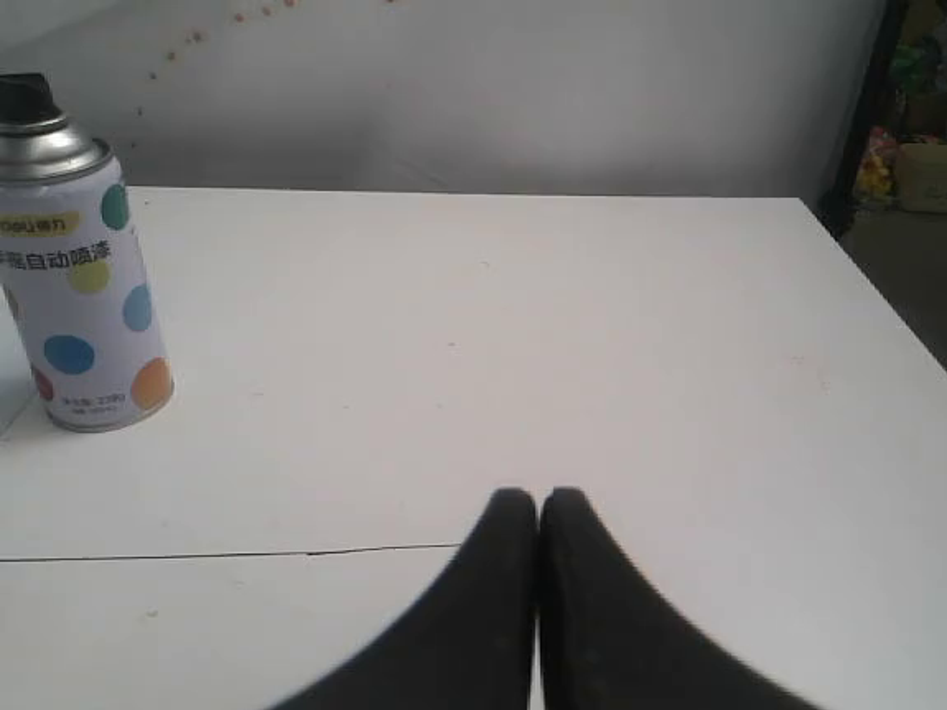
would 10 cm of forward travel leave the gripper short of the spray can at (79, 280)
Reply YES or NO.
YES
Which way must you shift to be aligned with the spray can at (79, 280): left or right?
Left
